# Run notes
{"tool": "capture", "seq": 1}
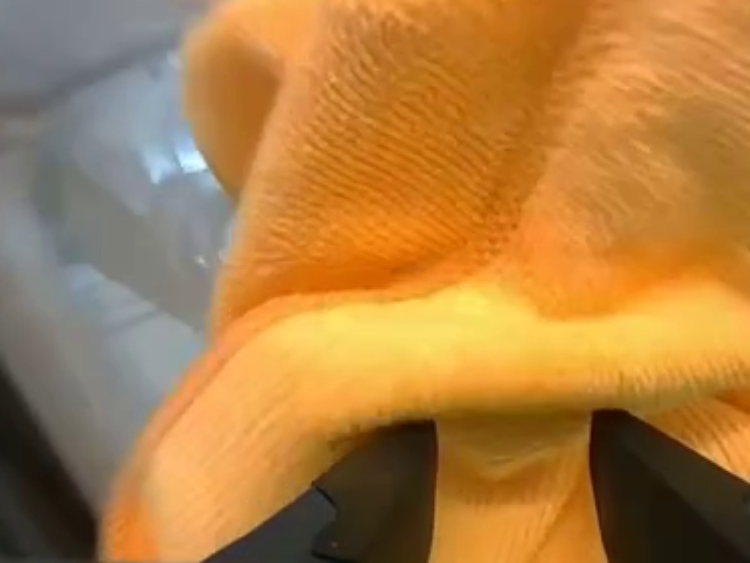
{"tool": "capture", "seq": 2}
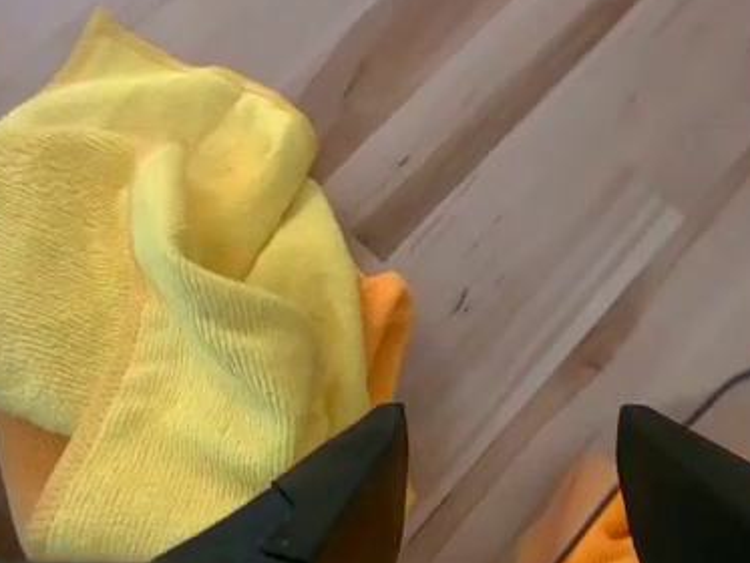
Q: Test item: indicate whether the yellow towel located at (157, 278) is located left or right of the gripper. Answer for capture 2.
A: left
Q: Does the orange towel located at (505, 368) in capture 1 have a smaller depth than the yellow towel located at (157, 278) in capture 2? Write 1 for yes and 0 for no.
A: 1
